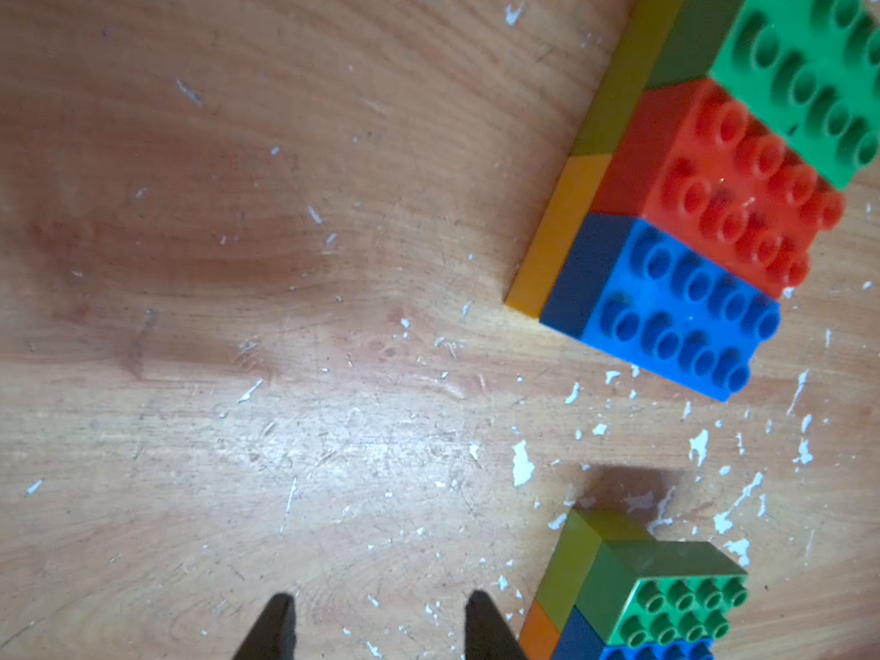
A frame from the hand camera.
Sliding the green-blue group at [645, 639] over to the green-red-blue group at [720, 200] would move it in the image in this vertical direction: up.
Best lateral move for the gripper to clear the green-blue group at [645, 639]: left.
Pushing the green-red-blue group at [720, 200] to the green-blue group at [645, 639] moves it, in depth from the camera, farther
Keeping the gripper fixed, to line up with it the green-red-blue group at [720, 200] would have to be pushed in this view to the left.
